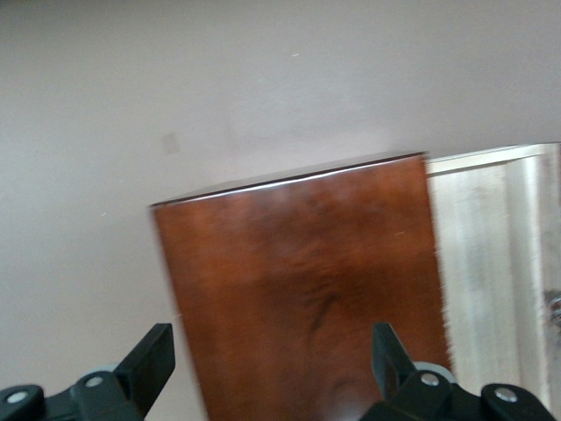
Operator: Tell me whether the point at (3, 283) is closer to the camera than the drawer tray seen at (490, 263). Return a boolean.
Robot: False
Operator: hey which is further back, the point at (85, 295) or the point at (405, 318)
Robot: The point at (85, 295)
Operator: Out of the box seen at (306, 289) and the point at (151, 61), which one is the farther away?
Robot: The point at (151, 61)
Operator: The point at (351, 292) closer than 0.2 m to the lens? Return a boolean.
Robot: False
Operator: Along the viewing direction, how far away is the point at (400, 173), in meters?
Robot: 0.291 m
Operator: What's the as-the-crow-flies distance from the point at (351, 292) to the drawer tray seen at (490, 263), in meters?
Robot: 0.186 m
